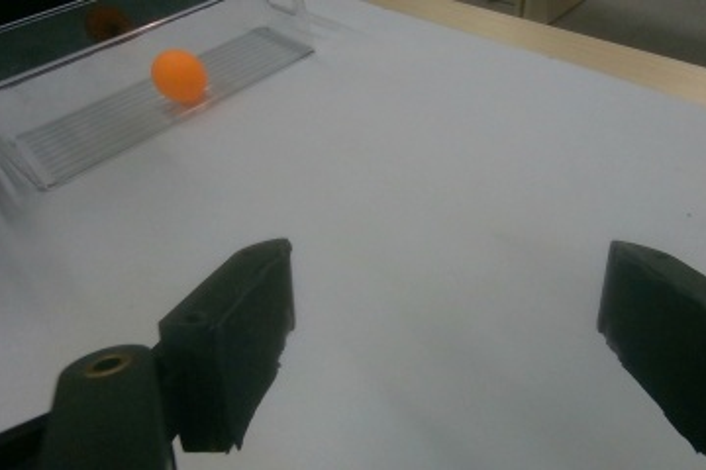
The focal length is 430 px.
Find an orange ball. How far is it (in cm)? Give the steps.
Pixel: (179, 77)
Endpoints: (163, 94), (199, 58)
Apparent size = √((199 − 163)² + (94 − 58)²) = 51 px
Real size ≈ 4.1 cm
Distance from the camera = focal length × real size / apparent size = 430 × 4.1 / 51 = 34.6 cm
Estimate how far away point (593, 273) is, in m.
0.23
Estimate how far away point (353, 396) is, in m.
0.19
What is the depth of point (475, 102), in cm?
33.5
